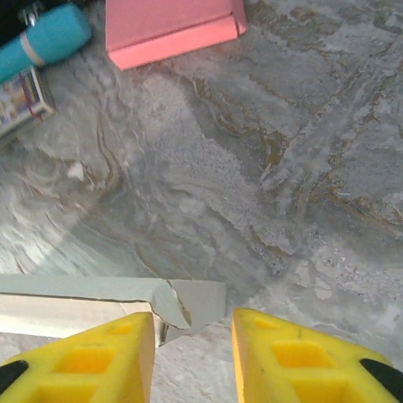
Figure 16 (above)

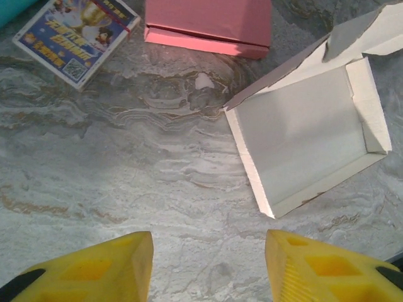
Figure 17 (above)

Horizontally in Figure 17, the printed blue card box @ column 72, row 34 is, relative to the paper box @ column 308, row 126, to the left.
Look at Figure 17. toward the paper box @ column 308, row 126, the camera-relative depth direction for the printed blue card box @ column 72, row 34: farther
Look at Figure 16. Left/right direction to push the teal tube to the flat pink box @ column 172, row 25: right.
